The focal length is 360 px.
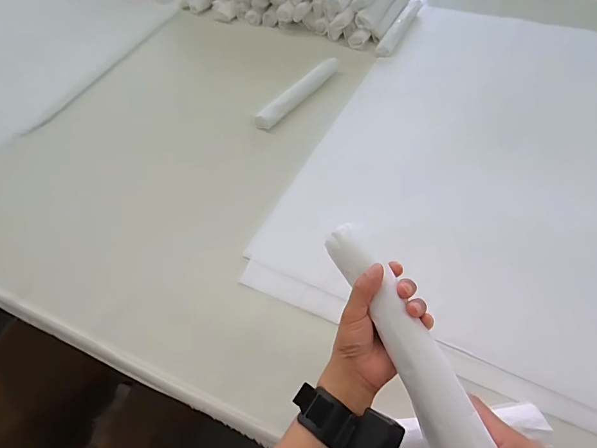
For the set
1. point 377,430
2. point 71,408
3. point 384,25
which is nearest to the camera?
point 377,430

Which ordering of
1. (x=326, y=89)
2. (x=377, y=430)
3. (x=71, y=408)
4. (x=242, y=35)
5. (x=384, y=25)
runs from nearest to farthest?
(x=377, y=430)
(x=326, y=89)
(x=384, y=25)
(x=242, y=35)
(x=71, y=408)

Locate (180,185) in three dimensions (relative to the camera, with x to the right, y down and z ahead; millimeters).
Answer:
(-256, -85, 802)

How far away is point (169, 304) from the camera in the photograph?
69.2 centimetres

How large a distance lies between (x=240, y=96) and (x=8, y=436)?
1418mm

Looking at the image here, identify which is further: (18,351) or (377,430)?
(18,351)

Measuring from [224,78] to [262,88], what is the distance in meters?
0.164

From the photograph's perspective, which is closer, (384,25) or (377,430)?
(377,430)

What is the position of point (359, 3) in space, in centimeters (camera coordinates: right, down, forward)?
(17.4, -62.2, 101.4)

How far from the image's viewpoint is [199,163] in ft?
2.841

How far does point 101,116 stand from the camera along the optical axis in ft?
3.726

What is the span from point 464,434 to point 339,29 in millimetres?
1063

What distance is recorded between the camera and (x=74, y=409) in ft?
4.887

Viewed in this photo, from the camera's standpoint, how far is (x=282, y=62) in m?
1.111

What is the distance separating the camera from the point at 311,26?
1139mm

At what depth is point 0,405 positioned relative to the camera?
1284 millimetres

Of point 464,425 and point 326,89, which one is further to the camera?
point 326,89

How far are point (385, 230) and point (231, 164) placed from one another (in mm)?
386

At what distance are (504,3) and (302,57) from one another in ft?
2.564

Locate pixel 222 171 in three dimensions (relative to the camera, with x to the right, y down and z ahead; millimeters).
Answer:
(-173, -121, 843)

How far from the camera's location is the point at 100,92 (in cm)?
119.2

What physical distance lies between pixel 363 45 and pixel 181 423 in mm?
1394

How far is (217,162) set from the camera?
2.840 feet
